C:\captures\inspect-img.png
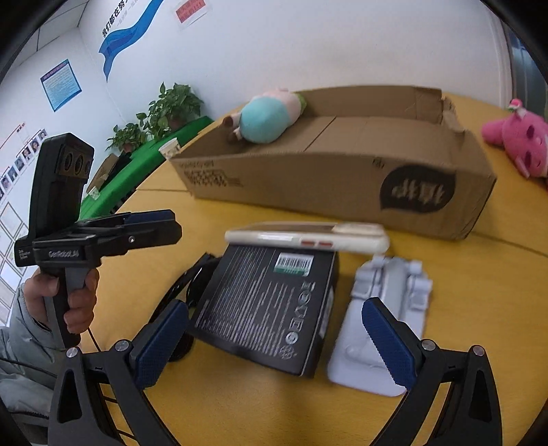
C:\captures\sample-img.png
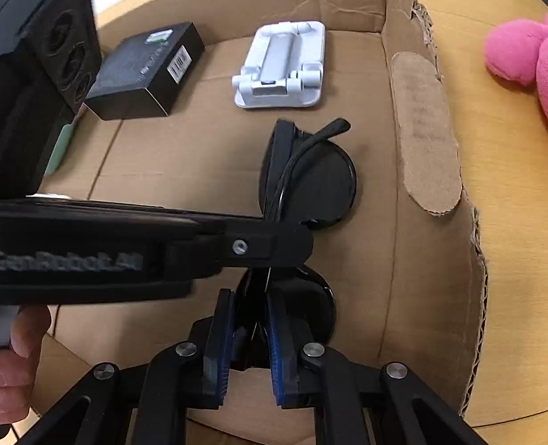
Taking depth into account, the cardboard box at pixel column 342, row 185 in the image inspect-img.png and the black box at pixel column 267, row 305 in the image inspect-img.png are 12.5 cm apart.
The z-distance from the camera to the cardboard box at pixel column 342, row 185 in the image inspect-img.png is 18.4 cm.
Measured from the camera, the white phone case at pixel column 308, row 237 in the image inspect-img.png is 16.2 cm away.
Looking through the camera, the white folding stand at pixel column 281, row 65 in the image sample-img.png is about 16.1 cm away.
